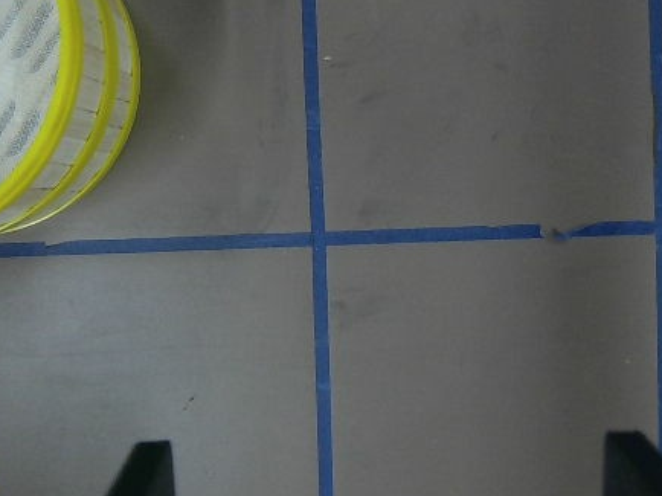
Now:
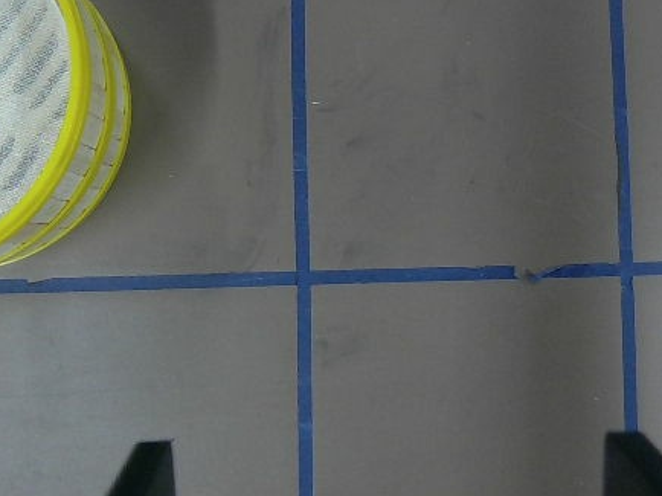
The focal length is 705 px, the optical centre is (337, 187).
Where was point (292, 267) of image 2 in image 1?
[306, 228]
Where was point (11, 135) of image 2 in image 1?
[12, 99]
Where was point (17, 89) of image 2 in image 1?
[16, 53]
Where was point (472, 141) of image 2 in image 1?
[493, 94]
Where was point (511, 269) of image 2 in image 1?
[537, 228]
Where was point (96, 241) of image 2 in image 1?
[111, 204]
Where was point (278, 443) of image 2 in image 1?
[296, 404]
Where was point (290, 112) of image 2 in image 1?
[302, 68]
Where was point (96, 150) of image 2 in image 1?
[98, 113]
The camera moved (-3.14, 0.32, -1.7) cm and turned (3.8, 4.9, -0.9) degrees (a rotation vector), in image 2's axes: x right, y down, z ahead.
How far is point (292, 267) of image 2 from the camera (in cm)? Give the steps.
Same point in image 1: (306, 228)
Lens distortion: small
Without the rotation = (306, 228) rotated by (-3.8, -4.9, 0.9) degrees = (244, 275)
Shift in x = 244 - 292 = -48 px
Pixels from centre = 244 - 337 = -93 px
Depth = (focal length * move right - pixels from centre * move ahead) / shift = (705 * (-3.14) - (-93) * (-1.7)) / (-48) = (-2213.7 - 158.1) / (-48) = -2371.8 / (-48) = 49.4 cm
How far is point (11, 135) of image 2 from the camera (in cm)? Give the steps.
Same point in image 1: (12, 99)
Lens distortion: small
Without the rotation = (12, 99) rotated by (-3.8, -4.9, 0.9) degrees = (-61, 138)
Shift in x = -61 - 11 = -72 px
Pixels from centre = -61 - 337 = -398 px
Depth = (focal length * move right - pixels from centre * move ahead) / shift = (705 * (-3.14) - (-398) * (-1.7)) / (-72) = (-2213.7 - 676.6) / (-72) = -2890.3 / (-72) = 40.1 cm
